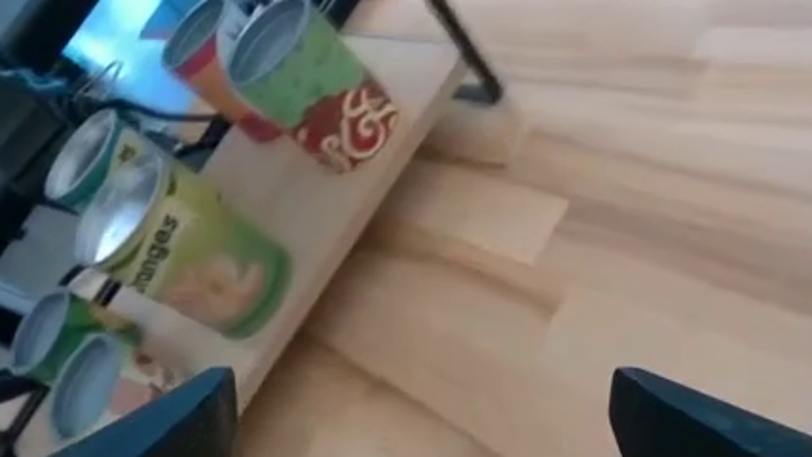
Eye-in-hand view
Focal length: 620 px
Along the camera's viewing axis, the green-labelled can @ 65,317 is 39.2 cm out.
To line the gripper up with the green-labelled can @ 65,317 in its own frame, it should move 20.9 cm left and 10.1 cm down.
